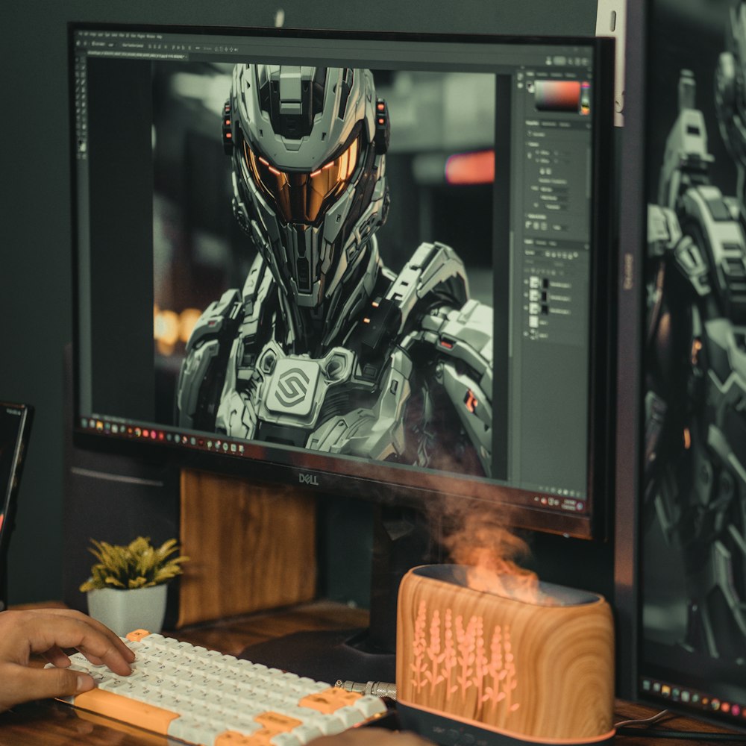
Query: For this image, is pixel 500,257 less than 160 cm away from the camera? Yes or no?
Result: yes
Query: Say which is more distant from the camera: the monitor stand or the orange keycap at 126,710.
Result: the monitor stand
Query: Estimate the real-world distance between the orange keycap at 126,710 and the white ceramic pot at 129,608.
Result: 23 cm
